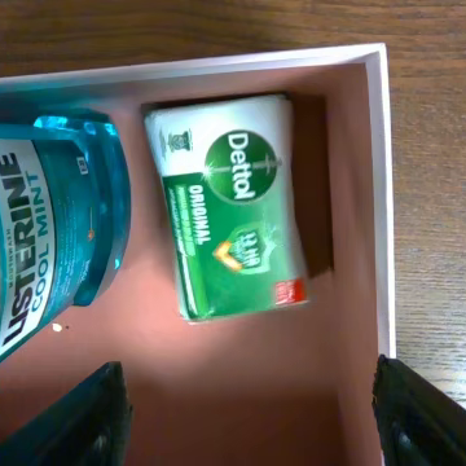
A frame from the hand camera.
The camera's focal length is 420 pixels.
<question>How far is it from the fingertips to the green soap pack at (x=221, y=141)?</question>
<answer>9.2 cm</answer>
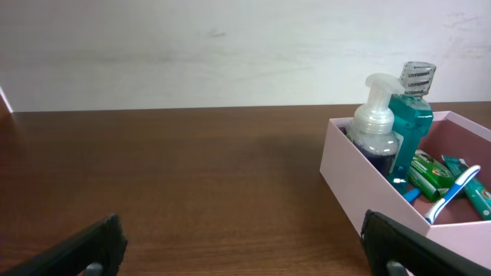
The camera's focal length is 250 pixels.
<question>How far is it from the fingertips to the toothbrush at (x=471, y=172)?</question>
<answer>35.9 cm</answer>
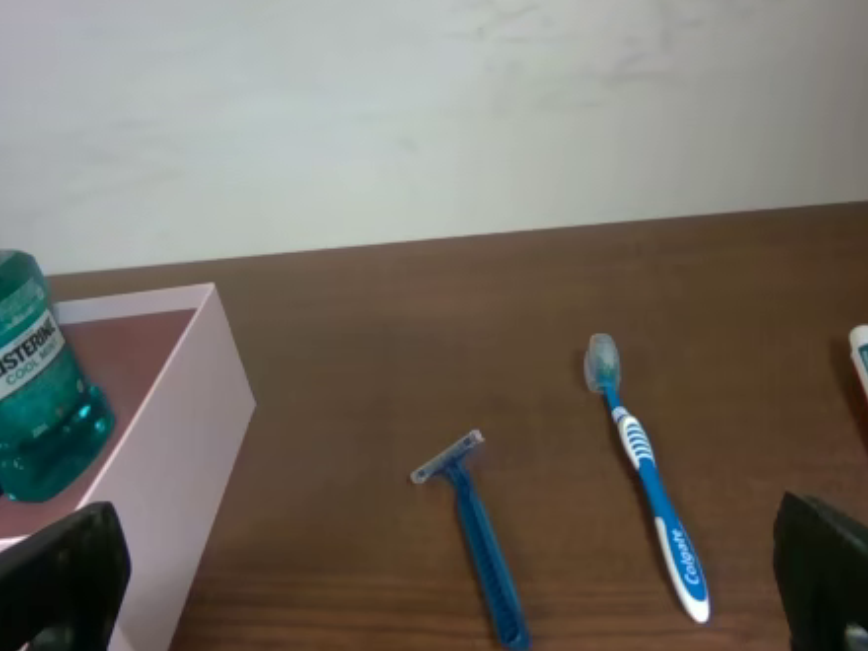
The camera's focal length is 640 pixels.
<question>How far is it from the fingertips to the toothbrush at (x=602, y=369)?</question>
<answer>30.8 cm</answer>
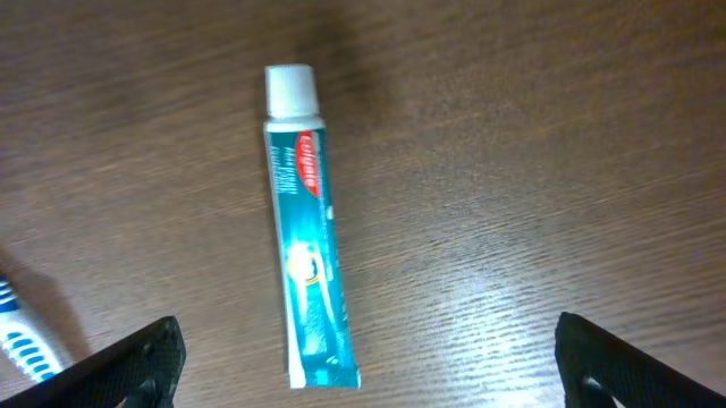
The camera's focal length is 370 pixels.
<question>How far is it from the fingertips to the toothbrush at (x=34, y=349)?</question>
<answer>16.1 cm</answer>
